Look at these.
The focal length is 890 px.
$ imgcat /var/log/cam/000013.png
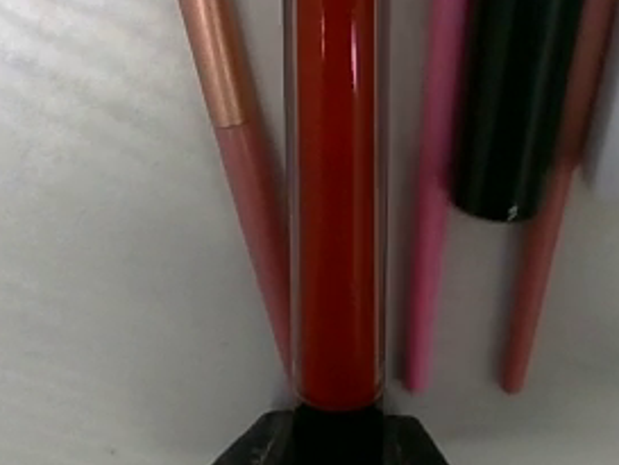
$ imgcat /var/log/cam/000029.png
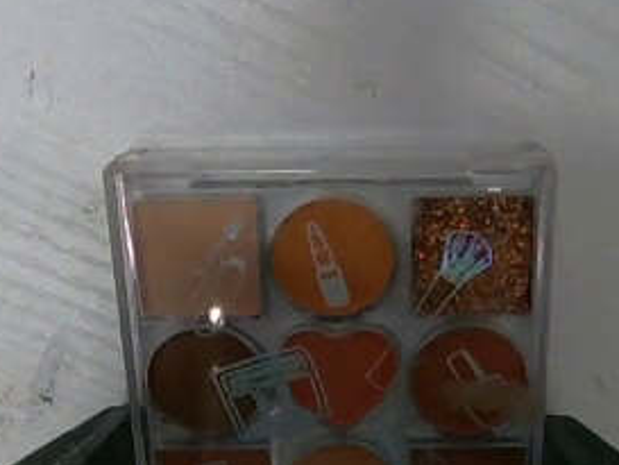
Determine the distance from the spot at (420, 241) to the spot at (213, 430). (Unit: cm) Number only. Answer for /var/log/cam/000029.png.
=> 4.5
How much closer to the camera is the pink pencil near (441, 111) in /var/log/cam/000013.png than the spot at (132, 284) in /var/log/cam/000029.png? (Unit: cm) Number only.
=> 2.2
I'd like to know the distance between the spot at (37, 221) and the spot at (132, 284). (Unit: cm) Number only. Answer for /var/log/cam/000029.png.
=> 1.7
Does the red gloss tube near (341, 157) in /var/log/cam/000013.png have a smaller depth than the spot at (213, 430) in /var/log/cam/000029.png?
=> yes
